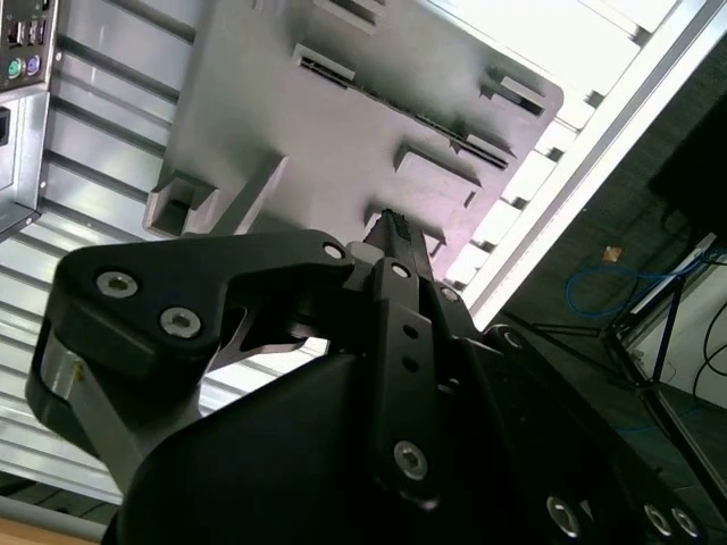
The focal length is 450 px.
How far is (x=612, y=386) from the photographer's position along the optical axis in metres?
1.493

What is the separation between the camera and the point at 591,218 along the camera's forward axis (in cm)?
120.5

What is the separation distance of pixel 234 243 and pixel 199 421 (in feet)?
0.153

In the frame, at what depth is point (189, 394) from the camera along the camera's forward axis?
7.8 centimetres

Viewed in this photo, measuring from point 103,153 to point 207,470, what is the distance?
0.318 metres

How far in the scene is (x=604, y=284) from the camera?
130.8 cm

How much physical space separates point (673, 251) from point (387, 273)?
140.4 cm

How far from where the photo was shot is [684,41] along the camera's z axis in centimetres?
26.1

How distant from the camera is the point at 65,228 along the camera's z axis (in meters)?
0.343

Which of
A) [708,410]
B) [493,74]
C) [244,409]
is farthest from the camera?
[708,410]

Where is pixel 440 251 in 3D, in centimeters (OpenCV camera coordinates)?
(5.5, -1.2, 31.9)

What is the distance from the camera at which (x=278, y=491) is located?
60mm

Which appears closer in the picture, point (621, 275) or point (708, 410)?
point (621, 275)

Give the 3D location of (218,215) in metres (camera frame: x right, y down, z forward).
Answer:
(-0.104, -0.039, 0.324)

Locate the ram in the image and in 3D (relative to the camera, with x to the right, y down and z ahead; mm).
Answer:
[420, 112], at (37, -98, 282)

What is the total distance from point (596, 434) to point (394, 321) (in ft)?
0.165

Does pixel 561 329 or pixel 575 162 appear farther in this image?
pixel 561 329

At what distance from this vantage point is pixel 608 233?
1.226 m
